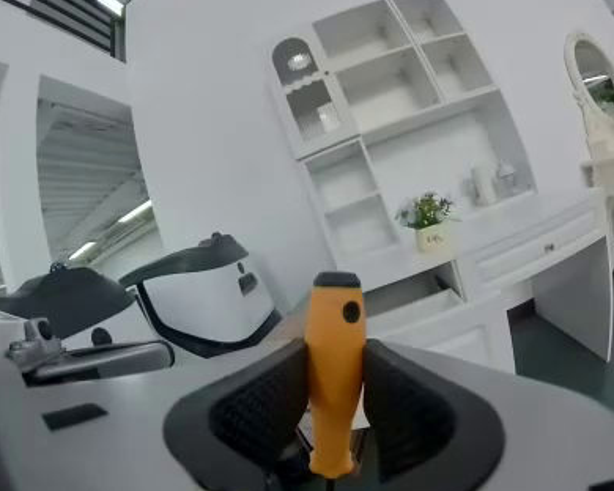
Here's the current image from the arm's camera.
the depth at the drawer near (429, 299)? 26.2 inches.
Pixel (452, 354) is how far from the camera? 15.2 inches.
What distance separates the drawer near (429, 299) from pixel (369, 348)? 26.4 inches.
